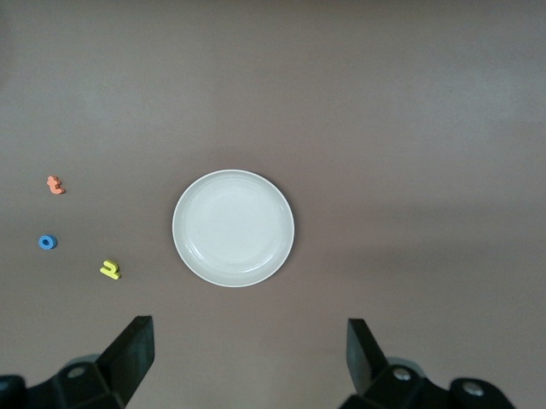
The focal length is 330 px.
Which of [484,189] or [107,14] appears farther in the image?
[484,189]

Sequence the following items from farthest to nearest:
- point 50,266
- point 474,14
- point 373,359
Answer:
point 50,266 → point 474,14 → point 373,359

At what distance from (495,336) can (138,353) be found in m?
0.670

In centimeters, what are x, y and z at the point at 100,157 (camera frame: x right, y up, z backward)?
(-29.0, 8.1, -54.4)

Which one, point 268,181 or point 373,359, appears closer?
point 373,359

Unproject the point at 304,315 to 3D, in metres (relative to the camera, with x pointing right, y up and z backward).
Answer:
(0.052, -0.197, -0.591)

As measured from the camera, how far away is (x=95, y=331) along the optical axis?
0.603 m

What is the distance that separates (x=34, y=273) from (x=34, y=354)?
16.2cm

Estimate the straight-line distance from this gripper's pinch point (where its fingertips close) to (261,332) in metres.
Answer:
0.467

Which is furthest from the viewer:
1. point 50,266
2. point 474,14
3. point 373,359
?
point 50,266

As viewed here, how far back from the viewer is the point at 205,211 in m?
0.550

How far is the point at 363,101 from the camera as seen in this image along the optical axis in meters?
0.522

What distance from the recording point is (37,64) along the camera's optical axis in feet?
1.697

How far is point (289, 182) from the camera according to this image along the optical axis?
0.548m

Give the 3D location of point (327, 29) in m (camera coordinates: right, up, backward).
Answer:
(0.080, 0.271, -0.503)

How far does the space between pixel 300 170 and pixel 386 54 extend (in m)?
0.222

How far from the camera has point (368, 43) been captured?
50.6 centimetres

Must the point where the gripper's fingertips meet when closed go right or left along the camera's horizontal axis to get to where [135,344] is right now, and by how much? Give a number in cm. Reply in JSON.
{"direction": "left", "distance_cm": 4.4}

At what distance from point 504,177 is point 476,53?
205mm

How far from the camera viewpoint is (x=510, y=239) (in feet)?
1.837

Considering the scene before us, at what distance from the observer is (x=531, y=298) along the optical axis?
1.898 feet

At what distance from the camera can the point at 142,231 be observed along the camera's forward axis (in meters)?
0.566

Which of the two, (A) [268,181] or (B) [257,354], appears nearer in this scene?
(A) [268,181]

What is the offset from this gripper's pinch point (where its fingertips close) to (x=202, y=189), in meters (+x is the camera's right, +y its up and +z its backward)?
(-0.107, 0.086, -0.375)

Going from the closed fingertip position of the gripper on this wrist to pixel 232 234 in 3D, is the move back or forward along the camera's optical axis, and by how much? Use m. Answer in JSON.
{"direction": "forward", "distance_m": 0.396}

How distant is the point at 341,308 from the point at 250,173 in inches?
11.38

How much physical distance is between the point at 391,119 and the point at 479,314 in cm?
38.4
